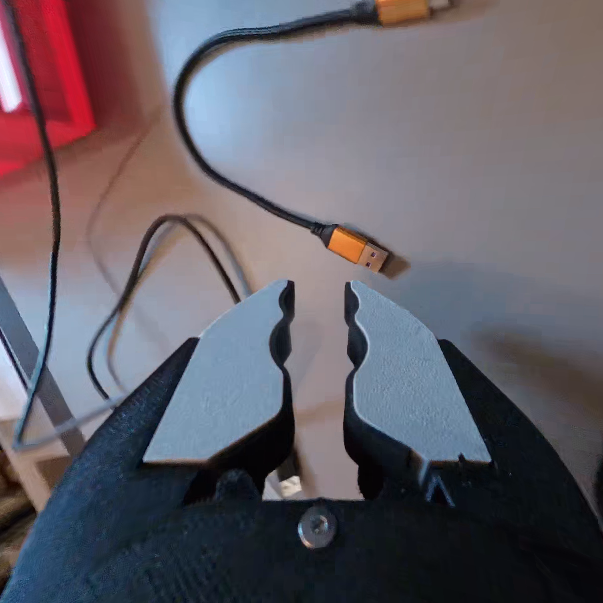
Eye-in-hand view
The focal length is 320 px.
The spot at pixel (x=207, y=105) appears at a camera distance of 0.192 metres.
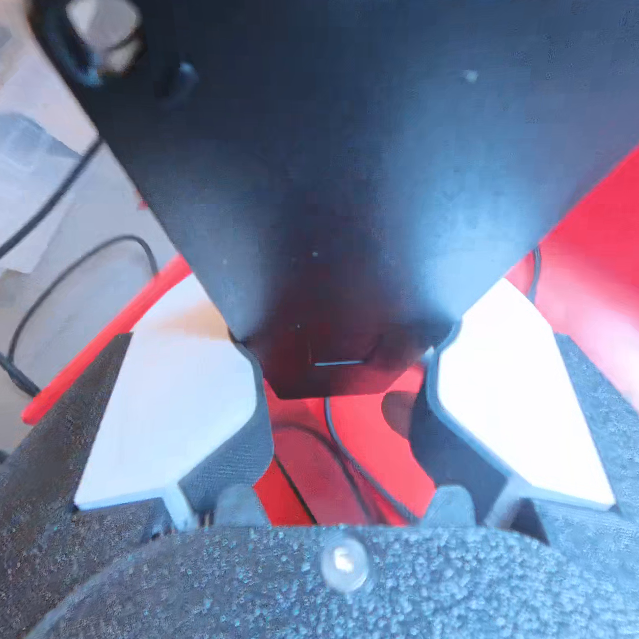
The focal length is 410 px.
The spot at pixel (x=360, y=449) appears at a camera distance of 0.243 metres.
